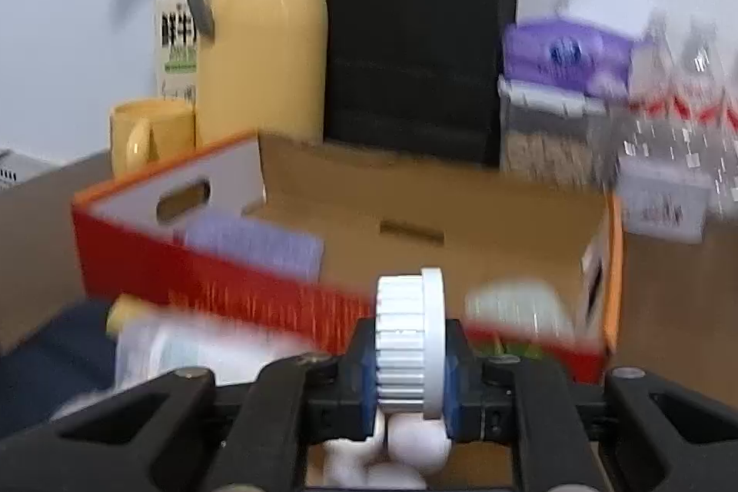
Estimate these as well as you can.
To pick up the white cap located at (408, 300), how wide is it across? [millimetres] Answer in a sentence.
A gripper closing on the white cap located at (408, 300) needs an opening of about 14 millimetres.
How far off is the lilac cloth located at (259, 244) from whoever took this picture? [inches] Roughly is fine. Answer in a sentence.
The z-distance from the camera to the lilac cloth located at (259, 244) is 17 inches.
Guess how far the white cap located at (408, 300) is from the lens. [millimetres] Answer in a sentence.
Along the camera's viewing axis, the white cap located at (408, 300) is 121 millimetres out.
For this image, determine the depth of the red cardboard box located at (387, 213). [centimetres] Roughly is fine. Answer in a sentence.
The estimated depth of the red cardboard box located at (387, 213) from the camera is 50 centimetres.
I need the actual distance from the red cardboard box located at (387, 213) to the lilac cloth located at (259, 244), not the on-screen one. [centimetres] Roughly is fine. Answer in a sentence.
The real-world distance between the red cardboard box located at (387, 213) and the lilac cloth located at (259, 244) is approximately 13 centimetres.
